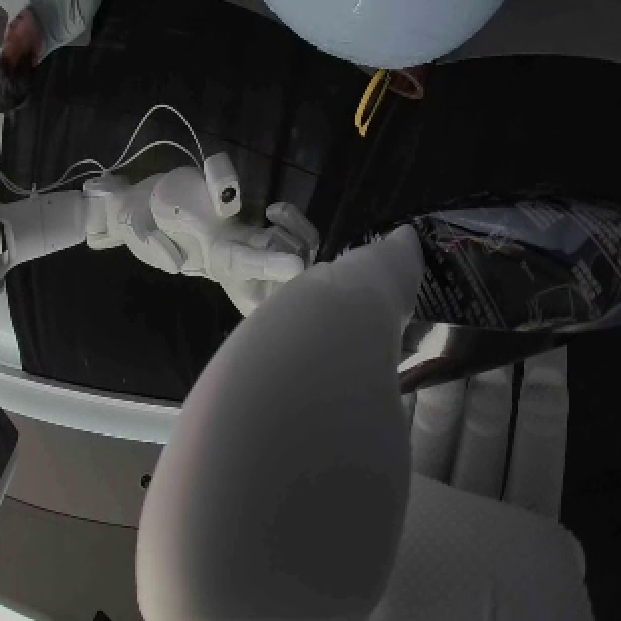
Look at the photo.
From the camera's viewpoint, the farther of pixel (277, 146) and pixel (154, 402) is pixel (154, 402).
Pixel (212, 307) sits 4.5 ft from the camera.
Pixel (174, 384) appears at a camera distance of 5.0 ft.
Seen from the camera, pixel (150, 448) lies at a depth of 4.3 ft.
